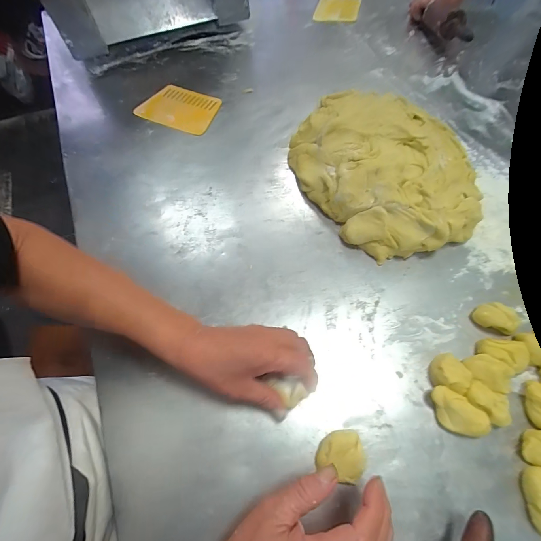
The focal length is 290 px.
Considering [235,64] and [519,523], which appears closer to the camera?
[519,523]

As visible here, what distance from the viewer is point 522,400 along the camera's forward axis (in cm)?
34.1

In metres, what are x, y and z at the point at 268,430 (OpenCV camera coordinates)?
(-0.002, 0.182, 0.334)

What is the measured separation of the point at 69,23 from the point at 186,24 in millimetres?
297

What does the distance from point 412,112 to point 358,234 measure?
261 millimetres

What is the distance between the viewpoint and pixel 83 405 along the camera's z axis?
1.196ft

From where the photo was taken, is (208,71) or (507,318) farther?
(208,71)

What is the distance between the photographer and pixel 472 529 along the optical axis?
0.260m

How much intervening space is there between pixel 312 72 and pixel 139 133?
0.442 metres

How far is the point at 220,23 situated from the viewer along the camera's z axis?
2.670ft

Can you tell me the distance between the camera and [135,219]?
0.468 meters

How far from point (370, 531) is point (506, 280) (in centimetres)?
37.8

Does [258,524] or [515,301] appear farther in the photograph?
[515,301]

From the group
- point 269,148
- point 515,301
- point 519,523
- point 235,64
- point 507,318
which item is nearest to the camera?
point 519,523

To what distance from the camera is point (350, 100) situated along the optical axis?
535 mm

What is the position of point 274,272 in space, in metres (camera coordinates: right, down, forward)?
(0.005, 0.003, 0.424)

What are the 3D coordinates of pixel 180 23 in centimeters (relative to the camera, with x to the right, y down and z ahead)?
(-24.2, -66.1, 78.4)

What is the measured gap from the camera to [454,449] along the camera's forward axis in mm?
322

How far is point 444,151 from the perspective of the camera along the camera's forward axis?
0.456m

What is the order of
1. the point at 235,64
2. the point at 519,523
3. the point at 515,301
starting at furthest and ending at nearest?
the point at 235,64
the point at 515,301
the point at 519,523

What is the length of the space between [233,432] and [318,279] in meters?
0.221

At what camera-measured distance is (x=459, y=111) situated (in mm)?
621

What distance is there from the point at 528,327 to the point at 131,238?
572 mm
